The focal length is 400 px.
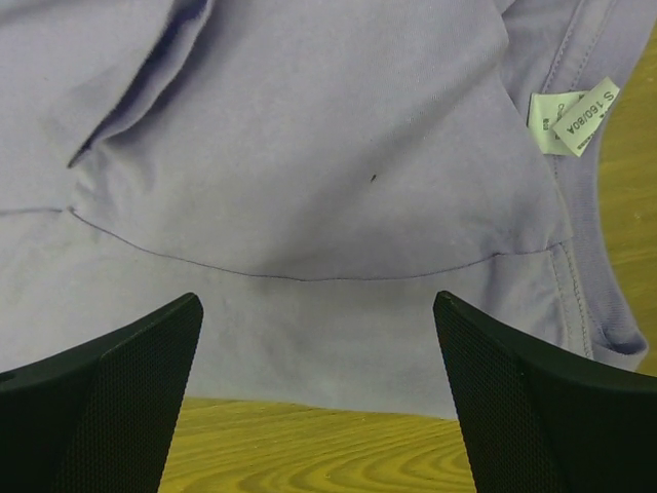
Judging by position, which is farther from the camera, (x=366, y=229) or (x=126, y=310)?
(x=126, y=310)

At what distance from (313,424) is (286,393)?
0.022 meters

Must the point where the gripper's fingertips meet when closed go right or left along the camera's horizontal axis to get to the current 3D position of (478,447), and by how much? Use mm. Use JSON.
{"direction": "right", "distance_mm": 45}

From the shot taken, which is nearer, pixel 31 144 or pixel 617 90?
pixel 617 90

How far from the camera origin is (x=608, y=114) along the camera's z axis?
16.2 cm

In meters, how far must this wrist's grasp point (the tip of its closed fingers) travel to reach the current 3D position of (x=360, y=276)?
0.044

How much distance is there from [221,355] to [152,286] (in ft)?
0.162

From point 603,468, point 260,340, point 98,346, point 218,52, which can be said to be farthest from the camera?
point 260,340

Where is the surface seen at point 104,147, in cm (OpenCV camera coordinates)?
(-10.8, -4.8, 19.0)

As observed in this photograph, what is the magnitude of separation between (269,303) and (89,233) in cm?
9.7

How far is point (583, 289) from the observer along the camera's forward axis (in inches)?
6.94

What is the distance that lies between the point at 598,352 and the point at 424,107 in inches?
5.30

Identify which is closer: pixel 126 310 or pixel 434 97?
pixel 434 97

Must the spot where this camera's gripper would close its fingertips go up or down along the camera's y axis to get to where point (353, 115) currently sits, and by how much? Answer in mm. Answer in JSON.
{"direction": "up", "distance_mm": 77}

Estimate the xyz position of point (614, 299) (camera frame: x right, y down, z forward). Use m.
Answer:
(0.125, 0.022, 0.175)

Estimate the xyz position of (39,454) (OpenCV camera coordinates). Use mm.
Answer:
(-50, 35, 69)

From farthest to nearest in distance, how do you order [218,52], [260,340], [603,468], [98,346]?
1. [260,340]
2. [218,52]
3. [98,346]
4. [603,468]

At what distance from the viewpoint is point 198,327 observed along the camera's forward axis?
5.80 inches

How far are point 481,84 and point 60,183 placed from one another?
202 mm

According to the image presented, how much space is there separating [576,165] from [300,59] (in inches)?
4.91

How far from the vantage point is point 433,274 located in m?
0.183

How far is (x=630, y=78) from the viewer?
0.158 meters

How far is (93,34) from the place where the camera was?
7.09 inches

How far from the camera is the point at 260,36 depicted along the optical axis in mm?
172

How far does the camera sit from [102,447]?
0.087m

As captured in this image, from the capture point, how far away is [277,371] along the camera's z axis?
7.99 inches

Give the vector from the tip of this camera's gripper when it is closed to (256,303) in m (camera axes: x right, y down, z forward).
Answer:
(-0.031, 0.007, 0.048)
